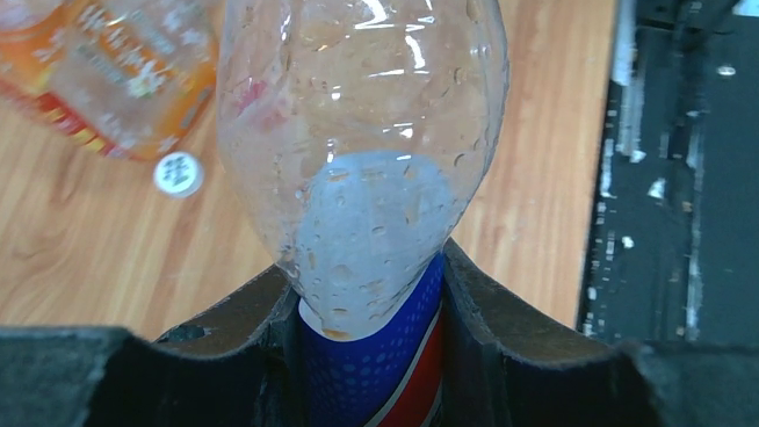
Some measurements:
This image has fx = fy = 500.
Operator: Using the blue Pepsi label as the origin, is the white cap located at (176, 175) up or down along the image's vertical axis?
Robot: up
Operator: Is the blue Pepsi label sitting left or right of the white cap located at (176, 175) in the photo?
Robot: right
Operator: For the white cap located at (176, 175) to reach the blue Pepsi label, which depth direction relative to the camera is needed: farther or closer?
Robot: closer
Operator: Does the white cap located at (176, 175) have a width above 7 centimeters?
Robot: no
